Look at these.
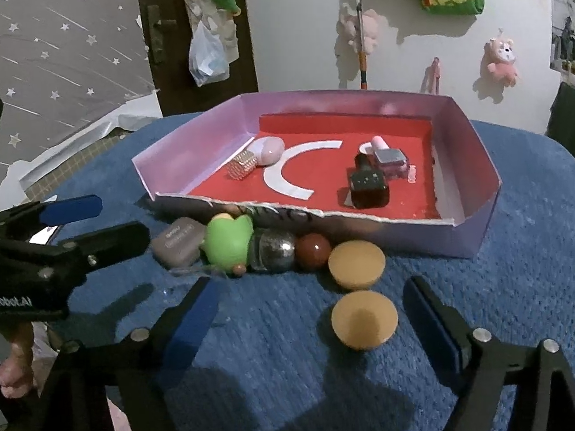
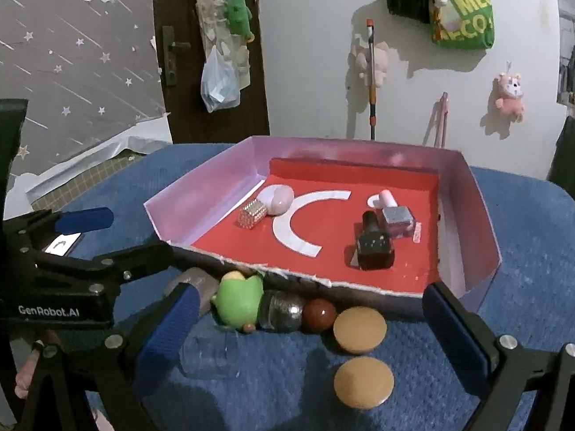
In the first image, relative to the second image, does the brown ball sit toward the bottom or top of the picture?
top

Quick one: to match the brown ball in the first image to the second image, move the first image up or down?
down

